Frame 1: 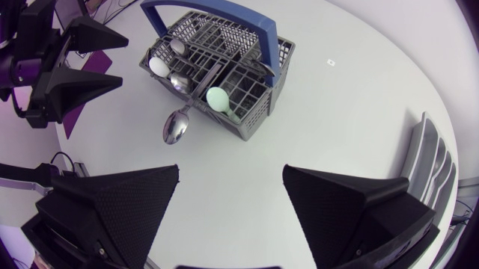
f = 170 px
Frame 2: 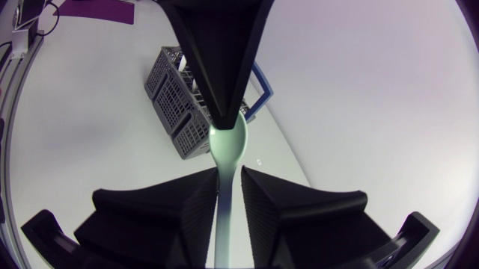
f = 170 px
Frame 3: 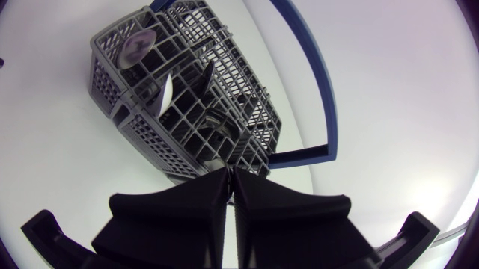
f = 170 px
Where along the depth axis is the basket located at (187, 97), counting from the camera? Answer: 13.7 cm.
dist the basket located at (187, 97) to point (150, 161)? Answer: I get 11.7 cm.
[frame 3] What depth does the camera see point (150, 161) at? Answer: That's 20.1 cm.
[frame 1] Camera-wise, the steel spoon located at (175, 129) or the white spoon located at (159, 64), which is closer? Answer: The steel spoon is closer.
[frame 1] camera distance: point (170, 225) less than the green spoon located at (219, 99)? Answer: No
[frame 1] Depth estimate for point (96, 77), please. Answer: Somewhere near 11.3 cm.
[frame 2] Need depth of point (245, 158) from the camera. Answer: Depth: 47.4 cm.
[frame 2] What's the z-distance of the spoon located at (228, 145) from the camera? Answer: About 10.1 cm from the camera.
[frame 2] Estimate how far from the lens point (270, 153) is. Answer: Point (270, 153) sits about 57.4 cm away.
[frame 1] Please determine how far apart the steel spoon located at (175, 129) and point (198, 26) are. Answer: The distance is about 19.8 cm.
